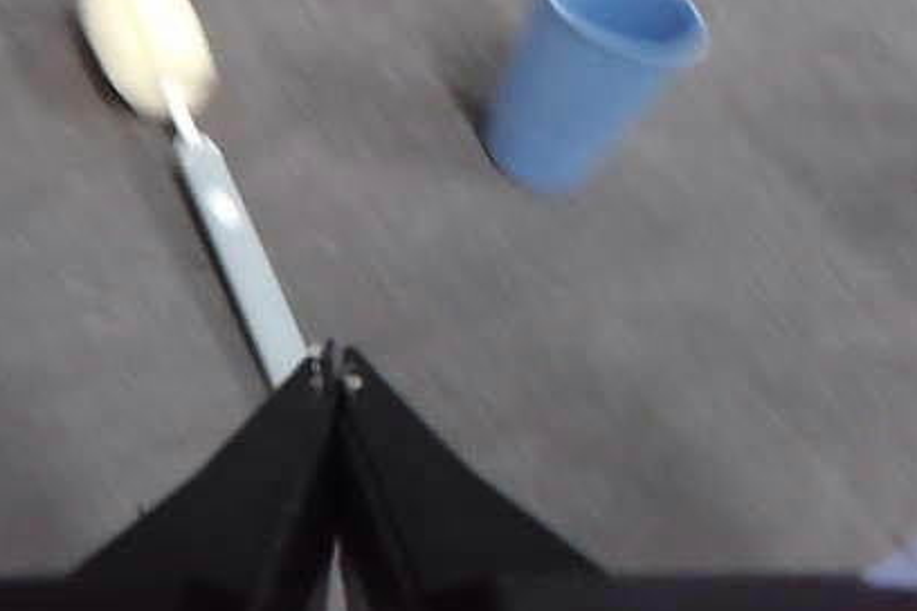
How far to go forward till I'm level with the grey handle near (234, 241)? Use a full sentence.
To be level with the grey handle near (234, 241), the gripper must still advance 30.0 centimeters.
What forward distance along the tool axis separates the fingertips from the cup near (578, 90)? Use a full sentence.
Looking down the gripper's axis, the fingertips are behind the cup near (578, 90) by 34.9 centimeters.
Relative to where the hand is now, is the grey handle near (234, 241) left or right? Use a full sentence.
Relative to my fingers, the grey handle near (234, 241) is on my left.
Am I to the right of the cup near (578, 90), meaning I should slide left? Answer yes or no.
no
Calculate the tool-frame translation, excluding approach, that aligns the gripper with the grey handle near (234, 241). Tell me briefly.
The gripper should go 4.4 centimeters left and 11.0 centimeters down.
